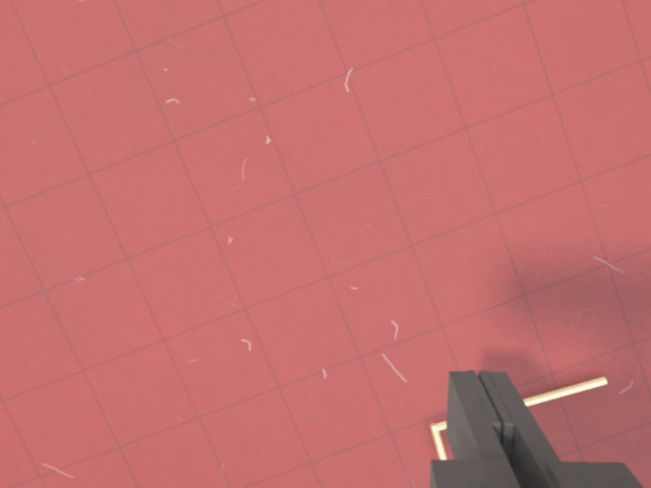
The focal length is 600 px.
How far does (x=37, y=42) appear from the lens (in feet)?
0.734

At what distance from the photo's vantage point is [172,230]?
232 mm

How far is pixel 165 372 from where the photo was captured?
0.788 feet

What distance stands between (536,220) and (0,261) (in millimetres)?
205

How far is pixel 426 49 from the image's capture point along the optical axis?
218 mm

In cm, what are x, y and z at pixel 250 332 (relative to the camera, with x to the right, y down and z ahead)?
(-2.9, 3.5, 23.6)

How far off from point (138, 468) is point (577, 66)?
231 millimetres

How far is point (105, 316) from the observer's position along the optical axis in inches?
9.37

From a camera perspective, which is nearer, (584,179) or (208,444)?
(584,179)

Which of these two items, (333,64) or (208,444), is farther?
(208,444)

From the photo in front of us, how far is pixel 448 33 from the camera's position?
21.6 cm

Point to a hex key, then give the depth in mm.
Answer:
(529, 402), 233 mm

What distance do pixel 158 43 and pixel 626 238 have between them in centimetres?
19.0

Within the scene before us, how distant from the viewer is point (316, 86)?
221 millimetres

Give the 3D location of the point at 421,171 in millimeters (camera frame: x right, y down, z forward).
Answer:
(36, -27, 224)

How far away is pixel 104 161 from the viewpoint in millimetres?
229

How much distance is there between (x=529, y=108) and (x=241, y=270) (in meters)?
0.125
